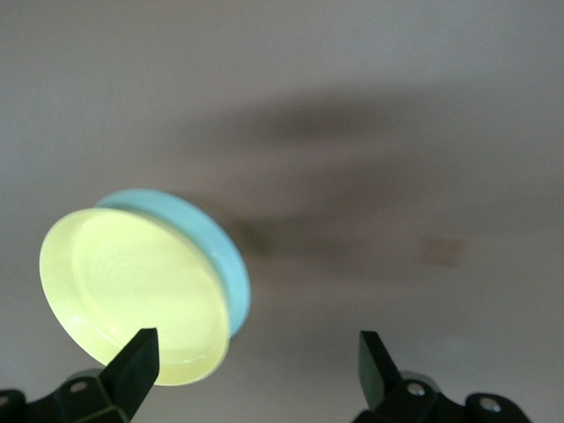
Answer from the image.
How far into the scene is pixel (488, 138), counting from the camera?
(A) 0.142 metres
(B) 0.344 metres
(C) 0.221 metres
C
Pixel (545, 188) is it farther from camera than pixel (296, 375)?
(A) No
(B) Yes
A
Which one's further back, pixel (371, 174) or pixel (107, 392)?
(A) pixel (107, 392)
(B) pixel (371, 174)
B
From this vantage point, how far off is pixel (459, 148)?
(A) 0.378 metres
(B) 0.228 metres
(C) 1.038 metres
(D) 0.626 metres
B
